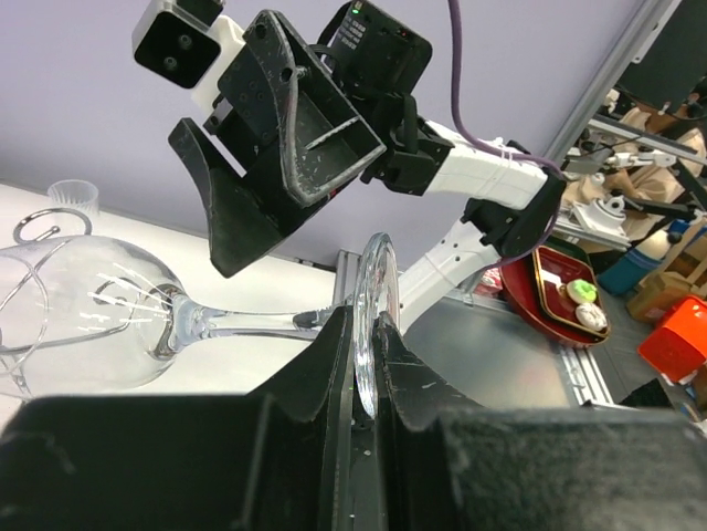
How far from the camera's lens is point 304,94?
245 mm

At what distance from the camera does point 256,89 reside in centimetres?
26.2

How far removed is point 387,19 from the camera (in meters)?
0.296

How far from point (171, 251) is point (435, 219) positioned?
1.718 ft

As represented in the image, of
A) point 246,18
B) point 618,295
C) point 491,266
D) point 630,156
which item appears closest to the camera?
point 491,266

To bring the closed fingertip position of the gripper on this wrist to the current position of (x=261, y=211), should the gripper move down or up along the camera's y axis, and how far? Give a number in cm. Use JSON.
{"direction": "up", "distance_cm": 5.3}

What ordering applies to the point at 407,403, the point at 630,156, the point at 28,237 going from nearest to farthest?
the point at 407,403, the point at 28,237, the point at 630,156

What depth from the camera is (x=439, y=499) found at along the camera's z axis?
0.035 meters

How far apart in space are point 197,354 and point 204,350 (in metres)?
0.014

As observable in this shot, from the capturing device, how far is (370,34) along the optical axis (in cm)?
30.0

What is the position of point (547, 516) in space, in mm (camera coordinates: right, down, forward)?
(13, 17, 29)

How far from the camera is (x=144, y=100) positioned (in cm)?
74.3

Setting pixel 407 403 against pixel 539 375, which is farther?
pixel 539 375

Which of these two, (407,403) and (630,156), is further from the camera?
(630,156)

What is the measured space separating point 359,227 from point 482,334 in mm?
340

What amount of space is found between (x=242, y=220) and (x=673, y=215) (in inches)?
60.11

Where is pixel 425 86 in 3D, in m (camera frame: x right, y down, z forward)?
(0.109, -0.292, 0.700)

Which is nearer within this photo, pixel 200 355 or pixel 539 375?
pixel 200 355

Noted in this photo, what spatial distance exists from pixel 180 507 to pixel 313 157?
0.198m

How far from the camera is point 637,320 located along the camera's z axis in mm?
2618

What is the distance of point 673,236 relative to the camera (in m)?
2.437

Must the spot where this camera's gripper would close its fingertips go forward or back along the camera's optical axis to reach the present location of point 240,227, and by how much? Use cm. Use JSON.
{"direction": "forward", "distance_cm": 9.7}

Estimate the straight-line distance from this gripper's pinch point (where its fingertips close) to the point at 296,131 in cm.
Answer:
11.6

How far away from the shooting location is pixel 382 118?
353mm

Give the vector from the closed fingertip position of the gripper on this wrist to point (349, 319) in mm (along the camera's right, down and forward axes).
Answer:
(-4, -3, -17)

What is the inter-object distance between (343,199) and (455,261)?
0.361m

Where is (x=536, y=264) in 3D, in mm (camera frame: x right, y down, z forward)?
(439, -3, 1068)
